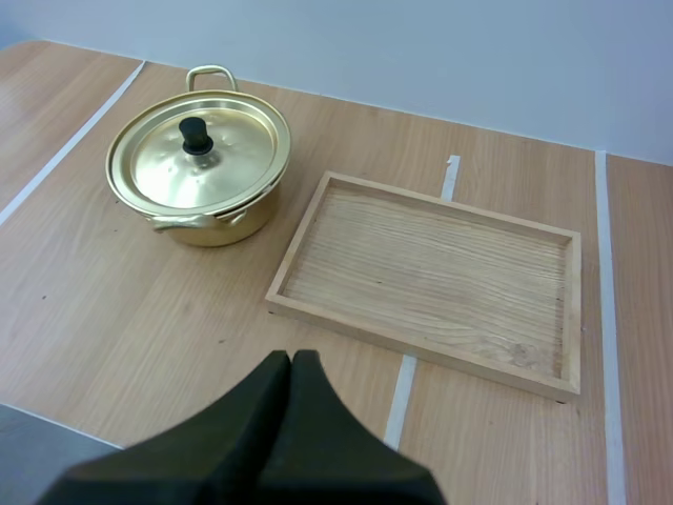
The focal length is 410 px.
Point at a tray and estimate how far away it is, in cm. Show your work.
Location: (431, 268)
Endpoints: (296, 233), (580, 320)
Size in the image = √((580 - 296)² + (320 - 233)²) = 297 px
Physical size ≈ 26.2 cm
Distance from the camera = focal length · physical size / size in the image = 410 · 26.2 / 297 = 36.2 cm
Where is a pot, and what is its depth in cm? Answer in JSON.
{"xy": [227, 174], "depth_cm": 36.4}
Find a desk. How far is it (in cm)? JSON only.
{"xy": [127, 316], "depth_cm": 37.2}
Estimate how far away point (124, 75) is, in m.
0.565
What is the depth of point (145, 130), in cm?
40.3
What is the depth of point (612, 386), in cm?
33.6
